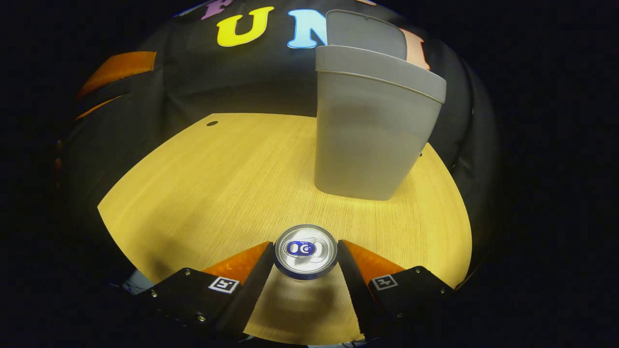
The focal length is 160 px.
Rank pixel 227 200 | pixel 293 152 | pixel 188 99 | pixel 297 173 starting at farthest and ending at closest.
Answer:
pixel 188 99
pixel 293 152
pixel 297 173
pixel 227 200

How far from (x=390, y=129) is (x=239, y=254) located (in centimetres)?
24.0

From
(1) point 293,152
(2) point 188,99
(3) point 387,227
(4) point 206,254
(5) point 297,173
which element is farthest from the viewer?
(2) point 188,99

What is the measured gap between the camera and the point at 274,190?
0.964 feet

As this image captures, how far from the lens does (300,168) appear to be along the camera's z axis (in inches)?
13.49

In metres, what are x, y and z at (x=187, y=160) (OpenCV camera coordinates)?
(-0.343, -0.056, 0.348)

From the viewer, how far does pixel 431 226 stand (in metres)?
0.228

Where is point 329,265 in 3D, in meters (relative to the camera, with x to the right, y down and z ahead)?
(0.022, 0.092, 0.119)

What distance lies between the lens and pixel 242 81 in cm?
50.9

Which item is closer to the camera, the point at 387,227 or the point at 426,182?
the point at 387,227

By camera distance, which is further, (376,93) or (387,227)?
(387,227)

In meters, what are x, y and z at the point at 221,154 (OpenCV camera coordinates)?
(-0.229, -0.071, 0.370)

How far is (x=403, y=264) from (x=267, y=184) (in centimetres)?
31.0

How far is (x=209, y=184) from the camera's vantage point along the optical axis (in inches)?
11.53

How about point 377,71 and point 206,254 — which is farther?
point 206,254

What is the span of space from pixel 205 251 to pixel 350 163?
0.958 feet

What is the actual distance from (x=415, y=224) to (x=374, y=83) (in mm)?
290

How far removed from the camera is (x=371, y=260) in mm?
101

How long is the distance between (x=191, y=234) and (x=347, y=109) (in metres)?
0.338

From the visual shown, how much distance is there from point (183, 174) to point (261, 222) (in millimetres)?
271

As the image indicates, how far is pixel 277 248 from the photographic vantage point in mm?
129

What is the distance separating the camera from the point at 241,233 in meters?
0.220

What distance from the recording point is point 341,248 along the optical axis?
0.442 feet
